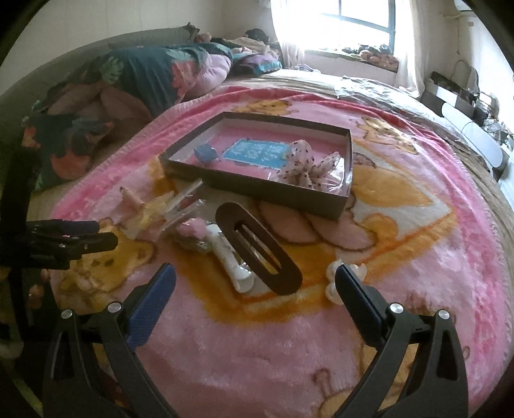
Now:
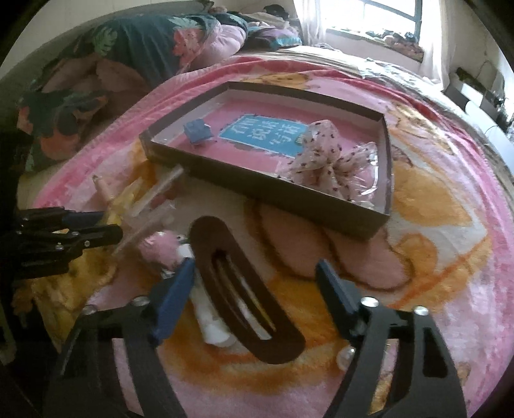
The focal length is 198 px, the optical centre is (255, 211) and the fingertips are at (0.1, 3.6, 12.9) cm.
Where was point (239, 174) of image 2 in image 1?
[241, 181]
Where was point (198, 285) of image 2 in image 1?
[225, 245]
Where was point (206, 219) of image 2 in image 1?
[226, 204]
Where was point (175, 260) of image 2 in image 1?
[205, 235]
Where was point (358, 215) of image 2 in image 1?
[327, 201]
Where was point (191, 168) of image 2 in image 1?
[206, 180]
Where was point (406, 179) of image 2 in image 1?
[368, 177]
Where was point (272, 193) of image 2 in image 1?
[267, 192]
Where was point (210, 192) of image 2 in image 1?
[223, 196]
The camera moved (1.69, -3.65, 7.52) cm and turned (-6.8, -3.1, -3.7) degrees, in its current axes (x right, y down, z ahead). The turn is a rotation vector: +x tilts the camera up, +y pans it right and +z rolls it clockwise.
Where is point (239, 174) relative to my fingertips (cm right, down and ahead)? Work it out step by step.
Same point in image 1: (241, 181)
Lens distortion: small
With the camera's turn undone = (241, 181) rotated by (6.8, 3.1, 3.7) degrees = (254, 156)
Shift in y = 156 − 174 = -18 px
Pixels from centre = 156 − 211 = -55 px
Depth = (focal length × move down − pixels from centre × move ahead) ÷ shift = (198 × (-3.65) − (-55) × 7.52) ÷ (-18) = (-722.7 − (-413.6)) ÷ (-18) = -309.1 ÷ (-18) = 17.2 cm
Right of the camera = (x − centre x) × depth ÷ focal length = (239 − 255) × 17.2 ÷ 198 = -1.4 cm
Down from the camera = (y − centre y) × depth ÷ focal length = (174 − 211) × 17.2 ÷ 198 = -3.2 cm
From the fingertips = (right, down, depth) − fingertips = (-1.4, -3.2, 17.2) − (0.1, 3.6, 12.9) = (-1.5, -6.8, 4.3) cm
Would closing now pinch that exact spot? no
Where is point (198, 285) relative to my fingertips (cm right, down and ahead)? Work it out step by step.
Same point in image 1: (225, 245)
Lens distortion: too large to triangulate
Depth ≈ 11.3 cm
Right of the camera ≈ -3.5 cm
Down from the camera ≈ 4.6 cm
From the fingertips = (right, down, depth) − fingertips = (-3.5, 4.6, 11.3) − (0.1, 3.6, 12.9) = (-3.6, 1.0, -1.6) cm
Would closing now pinch that exact spot? maybe
